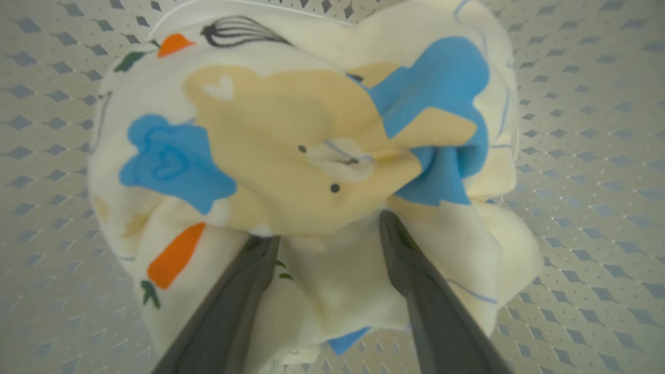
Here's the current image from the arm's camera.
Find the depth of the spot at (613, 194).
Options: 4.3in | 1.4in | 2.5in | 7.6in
7.6in

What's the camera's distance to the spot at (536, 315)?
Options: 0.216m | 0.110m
0.216m

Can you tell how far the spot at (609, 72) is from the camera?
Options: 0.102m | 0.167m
0.167m

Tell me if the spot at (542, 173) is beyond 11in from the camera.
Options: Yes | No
No

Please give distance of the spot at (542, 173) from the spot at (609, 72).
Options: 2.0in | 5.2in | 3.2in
3.2in

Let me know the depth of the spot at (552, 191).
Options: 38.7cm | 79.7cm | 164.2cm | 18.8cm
18.8cm

